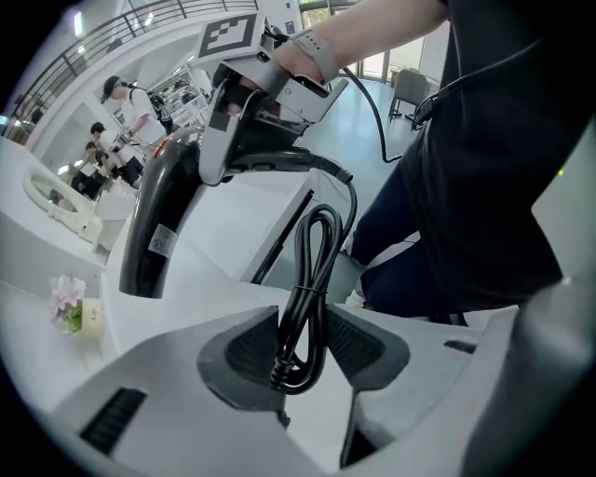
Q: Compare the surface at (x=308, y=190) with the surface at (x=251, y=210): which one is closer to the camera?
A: the surface at (x=308, y=190)
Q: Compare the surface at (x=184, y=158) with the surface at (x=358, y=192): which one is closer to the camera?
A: the surface at (x=184, y=158)
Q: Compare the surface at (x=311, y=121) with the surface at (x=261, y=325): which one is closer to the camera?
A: the surface at (x=261, y=325)
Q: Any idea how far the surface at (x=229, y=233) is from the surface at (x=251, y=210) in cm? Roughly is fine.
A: 9cm
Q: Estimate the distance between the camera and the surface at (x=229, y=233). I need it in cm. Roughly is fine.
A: 37cm
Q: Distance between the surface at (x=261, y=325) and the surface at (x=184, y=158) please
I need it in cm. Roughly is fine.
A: 17cm
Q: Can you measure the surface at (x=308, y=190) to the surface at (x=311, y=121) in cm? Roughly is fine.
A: 20cm
